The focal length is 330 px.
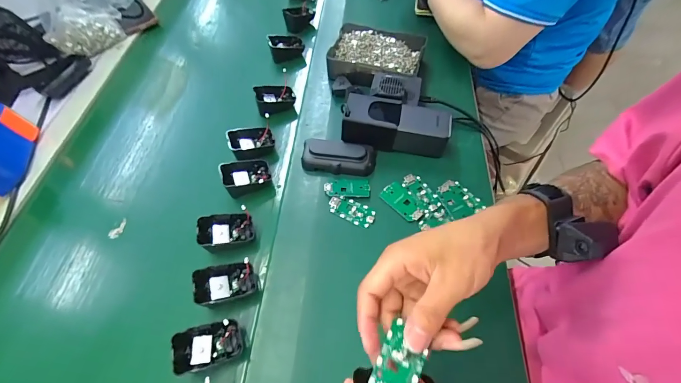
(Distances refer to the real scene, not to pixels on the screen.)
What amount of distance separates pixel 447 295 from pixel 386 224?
8.03 inches

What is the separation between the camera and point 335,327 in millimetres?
388

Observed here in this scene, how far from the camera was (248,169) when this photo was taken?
0.493 metres

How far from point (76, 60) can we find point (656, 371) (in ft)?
3.116

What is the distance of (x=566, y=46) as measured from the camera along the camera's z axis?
25.02 inches

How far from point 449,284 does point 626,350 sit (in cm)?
14.4

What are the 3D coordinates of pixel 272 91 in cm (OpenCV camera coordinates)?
(-11.9, -17.5, 58.0)

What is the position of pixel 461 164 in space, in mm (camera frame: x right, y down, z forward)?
(183, -41, 500)

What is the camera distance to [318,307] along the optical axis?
0.397m

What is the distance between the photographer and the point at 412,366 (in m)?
0.235

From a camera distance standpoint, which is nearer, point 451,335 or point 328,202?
point 451,335

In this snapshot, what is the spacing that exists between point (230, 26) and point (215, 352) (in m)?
0.724

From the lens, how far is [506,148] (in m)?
0.824

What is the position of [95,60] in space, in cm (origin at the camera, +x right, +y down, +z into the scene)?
(-50.9, -27.3, 68.8)

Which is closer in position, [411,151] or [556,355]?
[556,355]

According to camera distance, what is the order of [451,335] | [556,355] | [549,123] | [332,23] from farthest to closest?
[549,123], [332,23], [556,355], [451,335]

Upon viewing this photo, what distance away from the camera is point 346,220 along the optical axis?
0.451 metres

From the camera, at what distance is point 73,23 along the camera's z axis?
2.210ft

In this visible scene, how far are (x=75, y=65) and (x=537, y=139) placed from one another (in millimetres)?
1084

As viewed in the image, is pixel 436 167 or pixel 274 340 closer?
pixel 274 340

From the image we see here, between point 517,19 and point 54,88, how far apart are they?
2.773ft

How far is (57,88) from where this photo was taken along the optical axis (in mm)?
642

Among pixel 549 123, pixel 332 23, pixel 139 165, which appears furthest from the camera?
pixel 549 123
